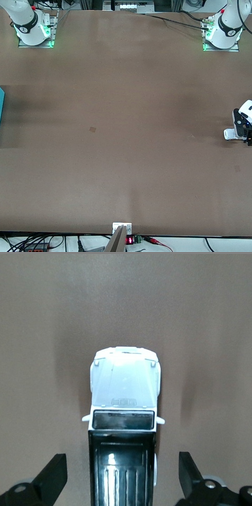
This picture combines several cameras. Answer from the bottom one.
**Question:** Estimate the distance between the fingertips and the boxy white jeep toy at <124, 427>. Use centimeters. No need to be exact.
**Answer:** 5

